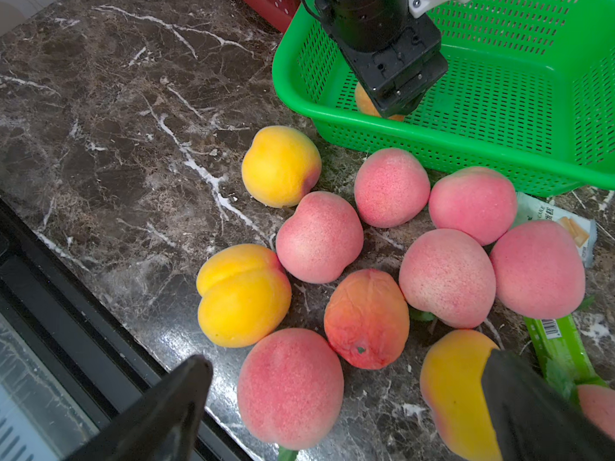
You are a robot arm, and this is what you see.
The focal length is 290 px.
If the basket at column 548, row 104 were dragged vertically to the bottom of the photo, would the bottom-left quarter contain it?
no
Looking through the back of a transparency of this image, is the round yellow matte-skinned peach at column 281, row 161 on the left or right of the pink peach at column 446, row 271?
right
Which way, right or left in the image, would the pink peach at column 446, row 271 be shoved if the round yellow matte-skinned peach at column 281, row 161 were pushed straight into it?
right
